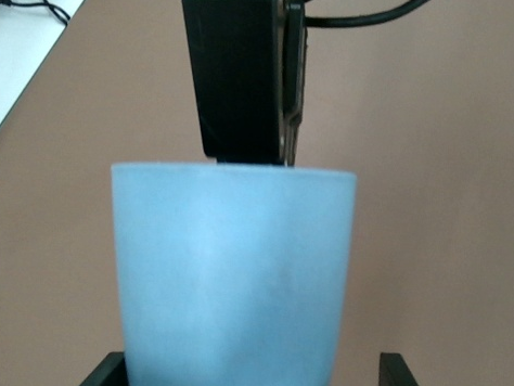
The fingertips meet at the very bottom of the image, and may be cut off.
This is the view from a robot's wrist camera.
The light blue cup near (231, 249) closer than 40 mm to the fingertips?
No.
